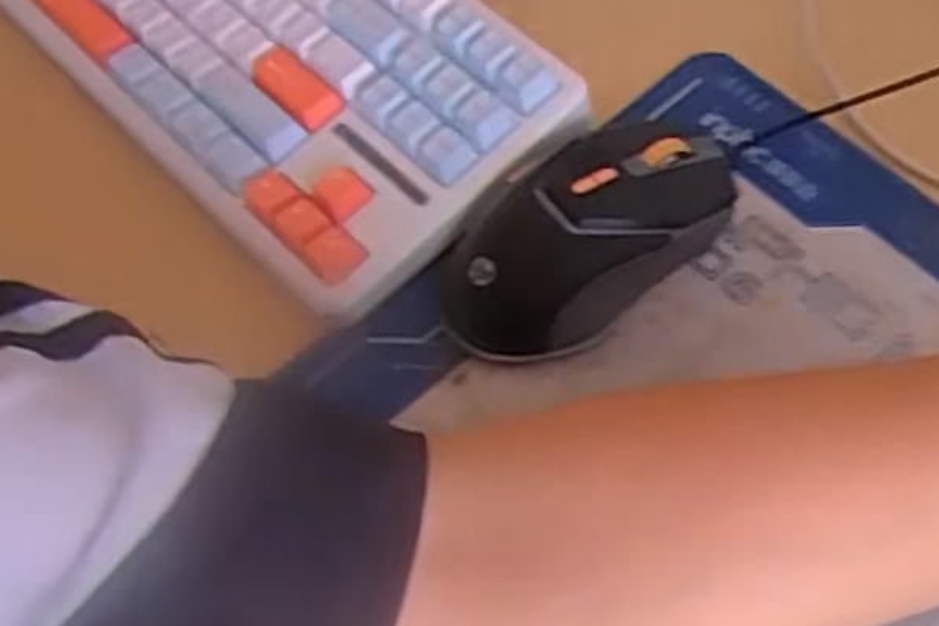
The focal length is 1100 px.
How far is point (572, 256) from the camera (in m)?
0.384
